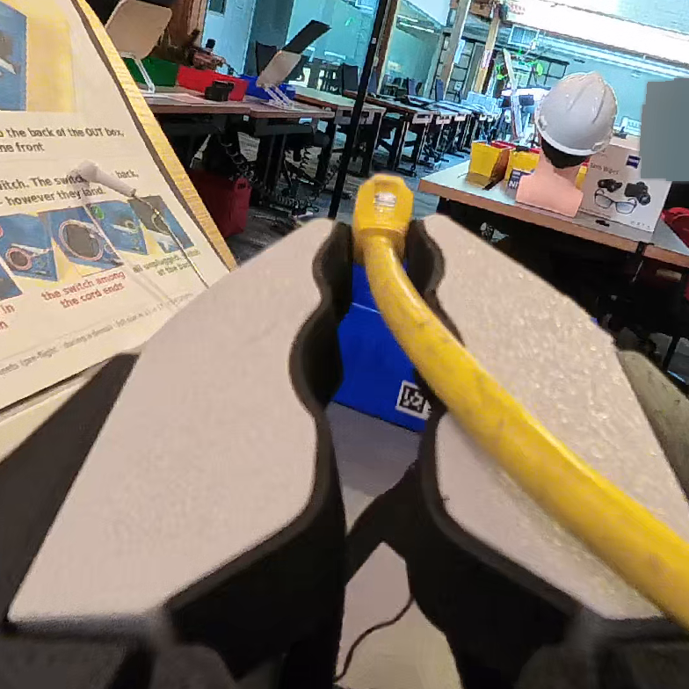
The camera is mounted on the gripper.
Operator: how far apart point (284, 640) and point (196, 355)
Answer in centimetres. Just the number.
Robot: 3.7
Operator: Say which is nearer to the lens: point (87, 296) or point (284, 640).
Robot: point (284, 640)
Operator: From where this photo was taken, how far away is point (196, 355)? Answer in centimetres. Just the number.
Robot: 9.5
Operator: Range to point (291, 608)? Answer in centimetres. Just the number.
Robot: 7.4
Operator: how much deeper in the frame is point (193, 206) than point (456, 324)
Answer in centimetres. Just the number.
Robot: 28.7
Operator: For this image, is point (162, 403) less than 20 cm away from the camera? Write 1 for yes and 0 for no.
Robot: 1
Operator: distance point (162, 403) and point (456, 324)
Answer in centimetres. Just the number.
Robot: 4.0
